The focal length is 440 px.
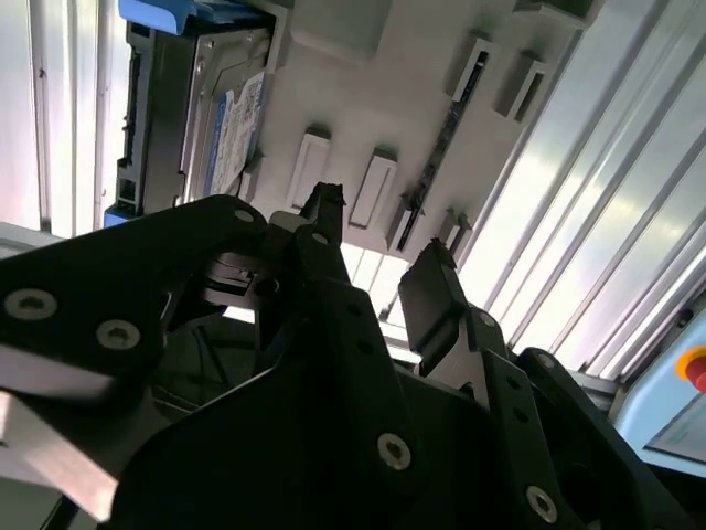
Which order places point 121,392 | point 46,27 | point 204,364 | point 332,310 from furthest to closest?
point 204,364, point 46,27, point 332,310, point 121,392

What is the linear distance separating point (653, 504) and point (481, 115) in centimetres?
25.3

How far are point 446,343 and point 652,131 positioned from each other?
27.7 cm

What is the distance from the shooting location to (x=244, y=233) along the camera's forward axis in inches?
3.97

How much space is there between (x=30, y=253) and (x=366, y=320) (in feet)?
0.19

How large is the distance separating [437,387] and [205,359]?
52.15 inches

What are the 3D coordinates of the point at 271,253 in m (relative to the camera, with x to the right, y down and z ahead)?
(-0.019, -0.002, 0.107)

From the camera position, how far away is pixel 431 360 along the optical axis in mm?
125

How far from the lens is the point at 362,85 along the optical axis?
27.8 centimetres

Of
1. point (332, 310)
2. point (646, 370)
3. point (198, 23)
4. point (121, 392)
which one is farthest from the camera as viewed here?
point (646, 370)

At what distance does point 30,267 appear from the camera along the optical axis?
0.219 ft

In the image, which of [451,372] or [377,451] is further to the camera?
[451,372]

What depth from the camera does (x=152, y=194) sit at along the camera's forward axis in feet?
0.52

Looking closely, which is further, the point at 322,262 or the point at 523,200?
the point at 523,200

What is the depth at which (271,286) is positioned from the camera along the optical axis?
0.11 metres

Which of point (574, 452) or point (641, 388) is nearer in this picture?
point (574, 452)

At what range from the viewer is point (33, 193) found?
32.6 centimetres

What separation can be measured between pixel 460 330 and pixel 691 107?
0.950 feet

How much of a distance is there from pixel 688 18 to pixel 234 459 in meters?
0.35

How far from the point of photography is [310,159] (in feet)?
0.97

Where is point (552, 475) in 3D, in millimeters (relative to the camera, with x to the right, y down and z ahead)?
(34, 36, 73)

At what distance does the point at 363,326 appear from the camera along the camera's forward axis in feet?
0.28

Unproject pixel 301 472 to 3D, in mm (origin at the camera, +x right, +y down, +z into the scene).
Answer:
(-7, 31, 65)
